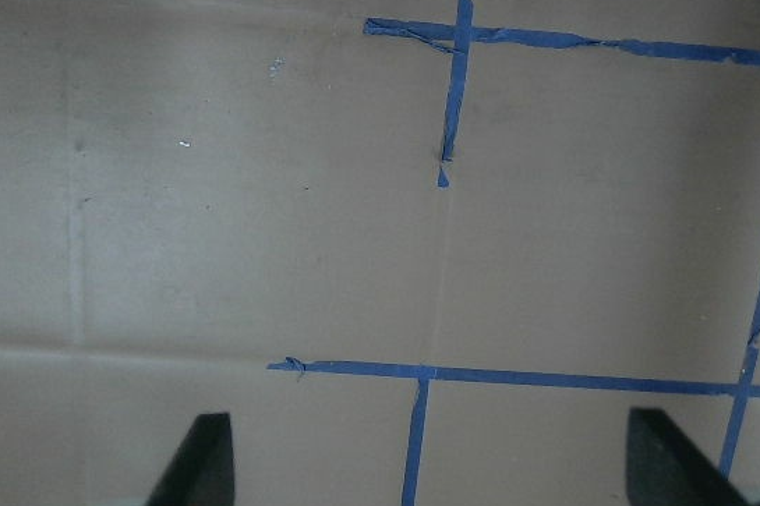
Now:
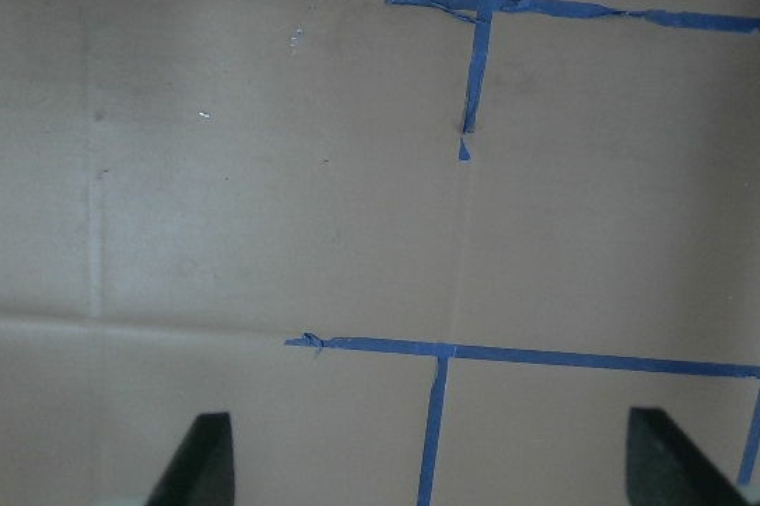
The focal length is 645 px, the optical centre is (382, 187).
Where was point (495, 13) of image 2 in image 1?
[472, 43]
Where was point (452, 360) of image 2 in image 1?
[432, 382]
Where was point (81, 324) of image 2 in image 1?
[63, 350]
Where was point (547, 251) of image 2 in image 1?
[525, 275]
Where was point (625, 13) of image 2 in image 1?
[600, 42]
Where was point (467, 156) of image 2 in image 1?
[446, 183]
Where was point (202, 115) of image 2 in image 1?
[183, 144]
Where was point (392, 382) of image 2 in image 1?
[374, 404]
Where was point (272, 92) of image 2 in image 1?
[252, 121]
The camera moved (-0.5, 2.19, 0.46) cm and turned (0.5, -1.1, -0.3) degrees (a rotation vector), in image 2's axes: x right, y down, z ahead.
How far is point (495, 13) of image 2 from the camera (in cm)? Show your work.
Same point in image 1: (472, 43)
Lens distortion: small
Corrected for the turn = (472, 43) rotated by (-0.5, 1.1, 0.3) degrees = (485, 49)
Shift in y = 49 − 13 = 36 px
Pixels from centre = 49 − 187 = -138 px
Depth = (focal length × move down − pixels from centre × move ahead) ÷ shift = (645 × 2.19 − (-138) × 0.46) ÷ 36 = (1412.55 − (-63.48)) ÷ 36 = 1476.03 ÷ 36 = 41.0 cm
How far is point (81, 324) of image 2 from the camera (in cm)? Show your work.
Same point in image 1: (63, 350)
Lens distortion: small
Corrected for the turn = (63, 350) rotated by (-0.5, 1.1, 0.3) degrees = (77, 353)
Shift in y = 353 − 324 = 29 px
Pixels from centre = 353 − 187 = 166 px
Depth = (focal length × move down − pixels from centre × move ahead) ÷ shift = (645 × 2.19 − 166 × 0.46) ÷ 29 = (1412.55 − 76.36) ÷ 29 = 1336.19 ÷ 29 = 46.1 cm
